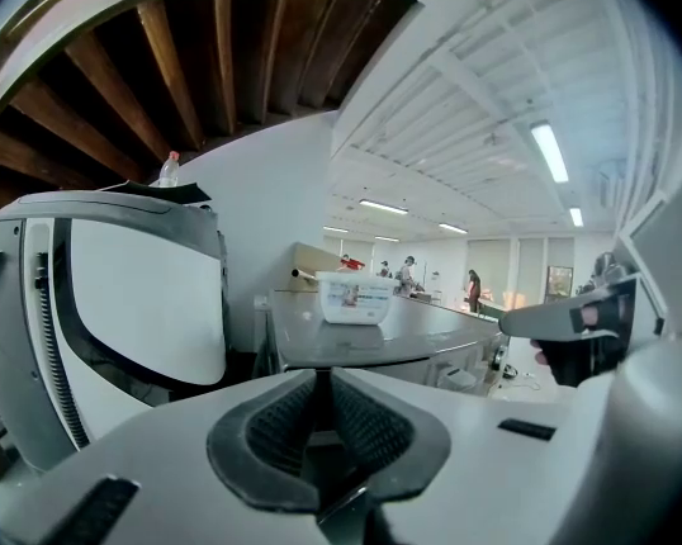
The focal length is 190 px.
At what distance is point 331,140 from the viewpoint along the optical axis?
172.4cm

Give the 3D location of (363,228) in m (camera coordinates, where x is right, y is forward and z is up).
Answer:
(0.591, 4.991, 1.159)

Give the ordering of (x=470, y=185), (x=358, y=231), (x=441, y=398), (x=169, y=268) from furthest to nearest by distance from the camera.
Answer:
(x=358, y=231), (x=470, y=185), (x=169, y=268), (x=441, y=398)

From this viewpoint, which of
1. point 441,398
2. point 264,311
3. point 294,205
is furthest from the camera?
point 294,205

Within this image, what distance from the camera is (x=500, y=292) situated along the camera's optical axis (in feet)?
15.29

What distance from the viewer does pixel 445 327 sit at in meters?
0.40

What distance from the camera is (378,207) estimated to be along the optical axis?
4.47m

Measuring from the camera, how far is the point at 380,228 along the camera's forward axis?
5.08m

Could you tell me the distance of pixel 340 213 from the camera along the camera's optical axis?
467.4 cm

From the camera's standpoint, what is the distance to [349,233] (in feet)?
16.30

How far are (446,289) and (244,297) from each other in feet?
17.25

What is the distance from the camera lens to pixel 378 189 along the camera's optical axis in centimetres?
378.0

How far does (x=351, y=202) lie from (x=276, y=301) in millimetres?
4496

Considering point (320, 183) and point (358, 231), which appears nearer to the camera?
point (320, 183)

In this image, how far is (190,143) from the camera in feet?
3.25

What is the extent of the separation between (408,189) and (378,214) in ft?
4.20

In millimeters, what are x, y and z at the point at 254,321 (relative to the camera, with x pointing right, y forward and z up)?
(-745, 1508, -421)

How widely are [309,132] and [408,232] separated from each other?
4.37 m

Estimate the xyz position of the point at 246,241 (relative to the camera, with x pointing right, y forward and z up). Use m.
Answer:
(-0.760, 1.425, 0.258)

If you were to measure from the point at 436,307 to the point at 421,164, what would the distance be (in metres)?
2.92

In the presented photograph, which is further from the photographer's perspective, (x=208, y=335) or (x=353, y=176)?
(x=353, y=176)

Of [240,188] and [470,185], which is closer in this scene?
[240,188]

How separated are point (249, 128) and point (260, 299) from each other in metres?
1.40
